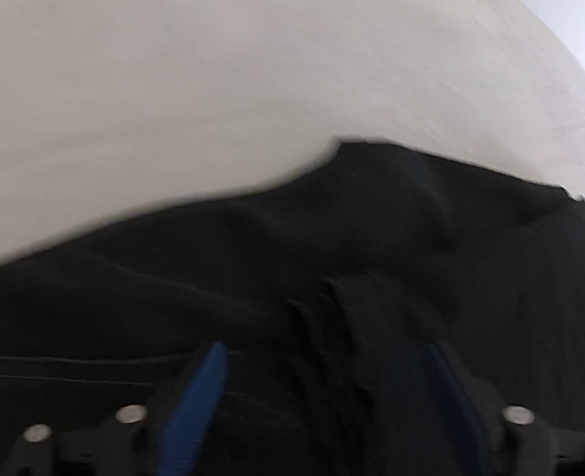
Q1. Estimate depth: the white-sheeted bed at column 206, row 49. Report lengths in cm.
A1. 20.3 cm.

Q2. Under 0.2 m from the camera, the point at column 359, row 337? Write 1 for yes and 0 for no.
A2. 1

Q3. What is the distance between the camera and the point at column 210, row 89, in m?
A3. 0.189 m.

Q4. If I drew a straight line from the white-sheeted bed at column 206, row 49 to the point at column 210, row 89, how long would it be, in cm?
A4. 3.9 cm.

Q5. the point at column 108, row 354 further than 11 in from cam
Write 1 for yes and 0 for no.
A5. 0

